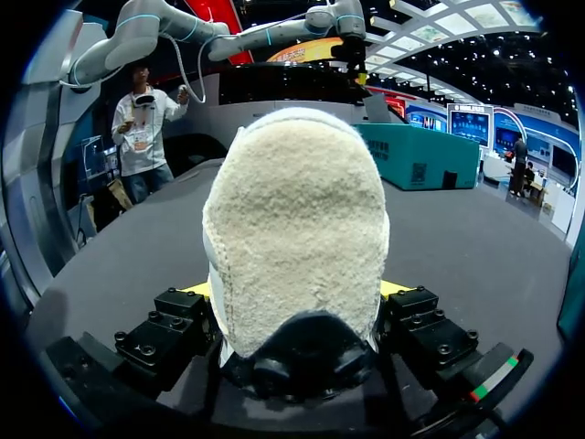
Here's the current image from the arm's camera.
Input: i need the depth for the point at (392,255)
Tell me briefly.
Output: Roughly 18.0 cm from the viewpoint.
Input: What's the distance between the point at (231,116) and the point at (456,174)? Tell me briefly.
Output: Around 252.0 cm.
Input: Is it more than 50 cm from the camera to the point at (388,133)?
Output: no
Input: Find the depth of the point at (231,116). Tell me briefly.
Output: Depth: 222.9 cm.
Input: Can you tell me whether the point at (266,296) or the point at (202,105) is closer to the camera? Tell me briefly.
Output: the point at (266,296)
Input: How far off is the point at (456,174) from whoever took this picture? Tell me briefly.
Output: Maybe 36.3 cm.
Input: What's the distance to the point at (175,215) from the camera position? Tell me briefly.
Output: Somewhere near 28.8 cm.
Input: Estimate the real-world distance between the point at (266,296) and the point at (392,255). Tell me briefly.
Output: About 16.7 cm apart.
